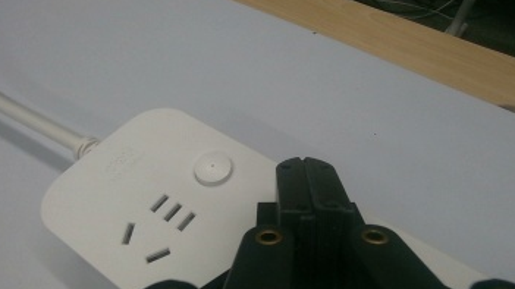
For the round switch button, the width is 14 millimetres.
